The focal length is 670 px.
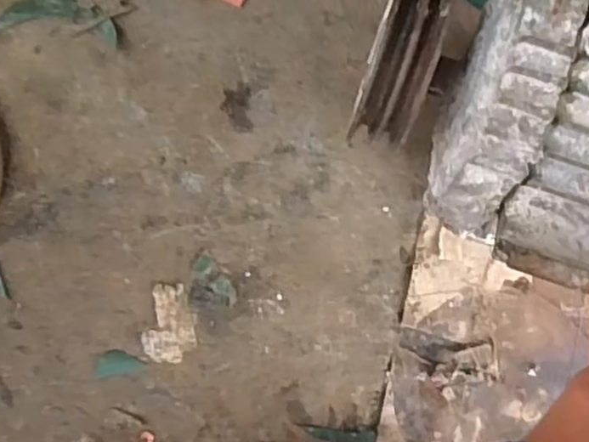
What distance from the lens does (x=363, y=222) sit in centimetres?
50.1

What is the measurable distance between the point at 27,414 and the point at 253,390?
0.17 m

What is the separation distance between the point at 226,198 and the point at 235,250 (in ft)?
0.13

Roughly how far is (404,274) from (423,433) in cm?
11.7

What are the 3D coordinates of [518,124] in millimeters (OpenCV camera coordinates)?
(112, -48, 336)

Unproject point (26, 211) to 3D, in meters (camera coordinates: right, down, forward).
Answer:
(-0.198, -0.007, 0.495)

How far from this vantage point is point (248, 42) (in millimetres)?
509

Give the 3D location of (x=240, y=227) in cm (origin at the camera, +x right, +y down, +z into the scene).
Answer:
(-4.0, 0.5, 50.1)

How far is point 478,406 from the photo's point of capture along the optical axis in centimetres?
49.5

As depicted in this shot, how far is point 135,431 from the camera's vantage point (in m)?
0.49

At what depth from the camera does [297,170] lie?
50.2cm

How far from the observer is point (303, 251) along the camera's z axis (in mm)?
501

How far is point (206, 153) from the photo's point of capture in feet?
1.64

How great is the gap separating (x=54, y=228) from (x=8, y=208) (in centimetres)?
3.6

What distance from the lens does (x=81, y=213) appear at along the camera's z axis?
0.50 metres

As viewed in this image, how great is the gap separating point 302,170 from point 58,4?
22.1cm

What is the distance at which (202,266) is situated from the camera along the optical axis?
0.50 m
